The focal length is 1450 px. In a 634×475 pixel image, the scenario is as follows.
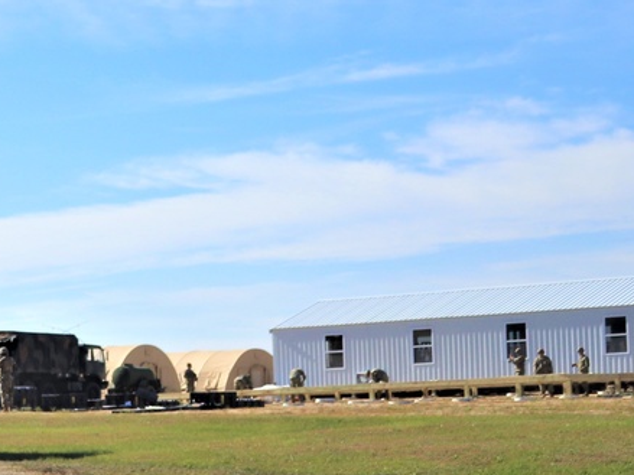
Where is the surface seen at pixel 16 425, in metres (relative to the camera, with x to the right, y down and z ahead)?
(-7.35, 4.61, 35.00)

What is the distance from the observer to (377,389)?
41519mm

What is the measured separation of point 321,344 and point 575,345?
378 inches

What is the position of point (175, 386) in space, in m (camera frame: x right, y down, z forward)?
(-7.00, 7.38, 71.50)

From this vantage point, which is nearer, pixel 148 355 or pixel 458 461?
pixel 458 461

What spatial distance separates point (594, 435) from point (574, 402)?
9318 millimetres

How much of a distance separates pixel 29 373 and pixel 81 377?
2259mm

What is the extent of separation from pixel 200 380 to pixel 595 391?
32.7 meters

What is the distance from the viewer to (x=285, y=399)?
45097 mm

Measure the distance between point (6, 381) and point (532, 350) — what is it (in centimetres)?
1729

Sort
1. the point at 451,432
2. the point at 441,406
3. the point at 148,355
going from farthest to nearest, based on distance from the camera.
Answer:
1. the point at 148,355
2. the point at 441,406
3. the point at 451,432

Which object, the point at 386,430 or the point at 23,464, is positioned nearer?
the point at 23,464

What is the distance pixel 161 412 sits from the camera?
3803 centimetres

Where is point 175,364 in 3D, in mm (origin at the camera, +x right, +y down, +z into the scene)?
(-7251, 6534, 74123)

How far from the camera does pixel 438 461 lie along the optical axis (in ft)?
69.2

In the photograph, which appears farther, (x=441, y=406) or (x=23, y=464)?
(x=441, y=406)

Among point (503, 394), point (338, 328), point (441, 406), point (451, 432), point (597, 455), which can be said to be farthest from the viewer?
point (338, 328)

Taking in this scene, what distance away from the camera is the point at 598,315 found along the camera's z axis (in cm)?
4635

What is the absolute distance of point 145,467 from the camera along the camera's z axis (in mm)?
21553

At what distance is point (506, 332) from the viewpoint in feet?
157

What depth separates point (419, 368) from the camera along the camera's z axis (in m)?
49.5

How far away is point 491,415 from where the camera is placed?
30204 mm

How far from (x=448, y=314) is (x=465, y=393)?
887 centimetres
